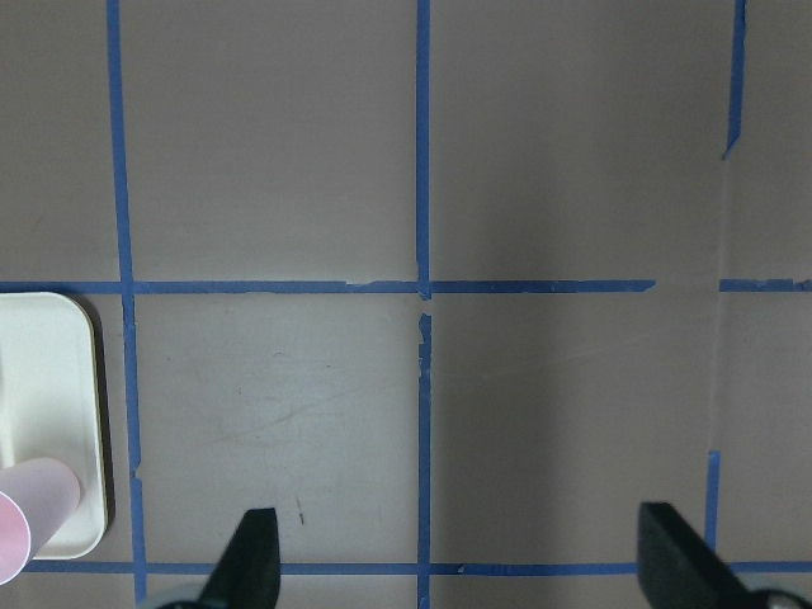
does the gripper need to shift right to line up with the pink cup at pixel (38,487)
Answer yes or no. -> No
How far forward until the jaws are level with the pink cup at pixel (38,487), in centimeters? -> About 26.5 cm
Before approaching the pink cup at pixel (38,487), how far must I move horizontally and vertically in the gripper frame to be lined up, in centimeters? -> Left: 29.2 cm, then down: 10.9 cm
